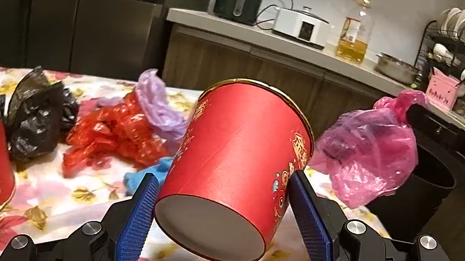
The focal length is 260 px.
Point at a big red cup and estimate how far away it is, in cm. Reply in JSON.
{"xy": [241, 170], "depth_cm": 10.2}
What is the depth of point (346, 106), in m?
0.964
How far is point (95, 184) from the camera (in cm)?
24.7
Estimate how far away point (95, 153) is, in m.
0.283
